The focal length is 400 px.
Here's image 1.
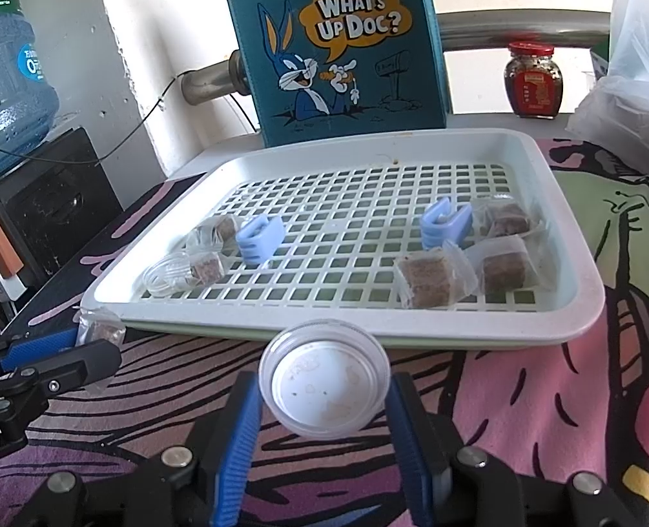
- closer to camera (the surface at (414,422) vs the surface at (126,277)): the surface at (414,422)
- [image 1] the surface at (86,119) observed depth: 554 millimeters
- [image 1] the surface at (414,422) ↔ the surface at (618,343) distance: 141 millimeters
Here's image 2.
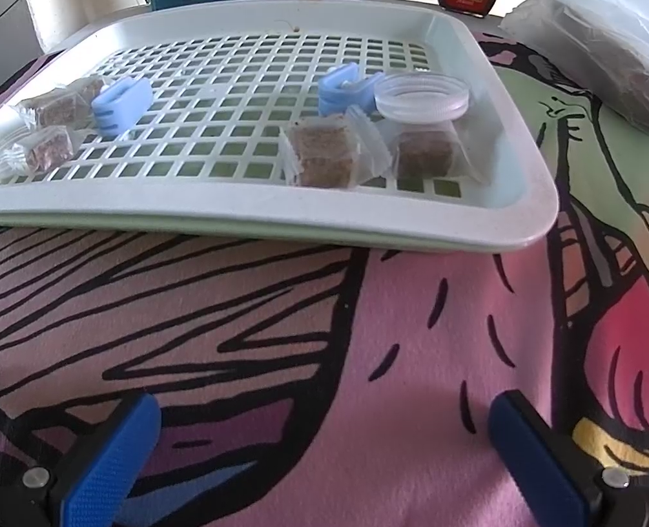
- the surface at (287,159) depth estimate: 144 millimeters
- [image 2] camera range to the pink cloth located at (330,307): 134 millimeters
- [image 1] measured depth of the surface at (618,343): 155 millimeters
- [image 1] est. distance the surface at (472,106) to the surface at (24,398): 1630 millimeters
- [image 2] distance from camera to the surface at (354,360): 122 millimeters
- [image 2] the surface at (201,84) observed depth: 222 millimeters
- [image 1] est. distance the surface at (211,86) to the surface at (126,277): 447 millimeters
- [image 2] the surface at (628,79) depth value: 212 millimeters
